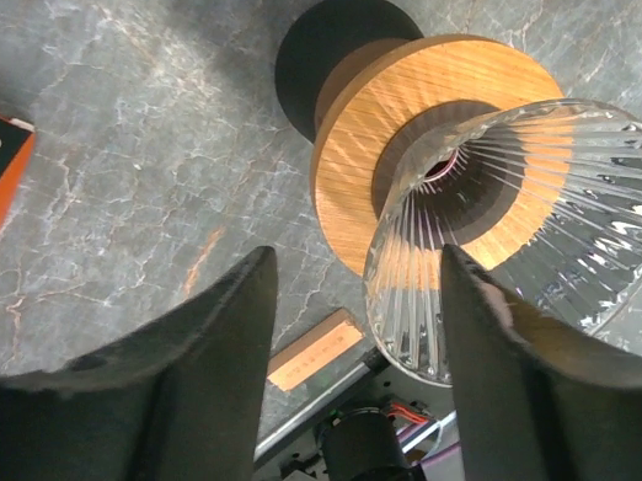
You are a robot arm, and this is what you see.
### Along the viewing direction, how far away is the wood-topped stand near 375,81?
In this image, the depth of the wood-topped stand near 375,81 is roughly 17cm.

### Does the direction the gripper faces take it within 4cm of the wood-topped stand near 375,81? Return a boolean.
true

